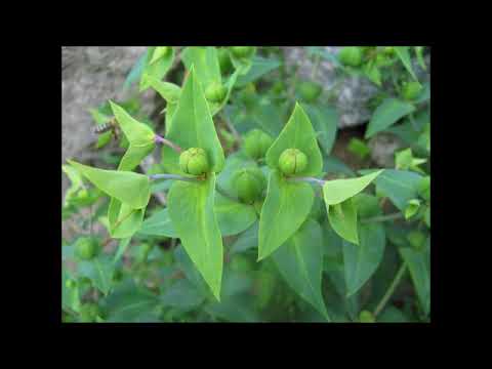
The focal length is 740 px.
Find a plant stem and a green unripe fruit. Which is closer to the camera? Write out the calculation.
Plant stem: at (391, 289), depth: about 35.9 cm
Green unripe fruit: at (249, 185), depth: about 27.6 cm
Depths: 27.6 < 35.9
Closer to the camera: green unripe fruit
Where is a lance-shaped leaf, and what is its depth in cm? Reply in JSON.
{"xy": [199, 228], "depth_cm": 26.0}
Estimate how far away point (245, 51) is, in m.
0.33
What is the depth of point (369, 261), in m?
0.31
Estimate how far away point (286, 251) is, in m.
0.29
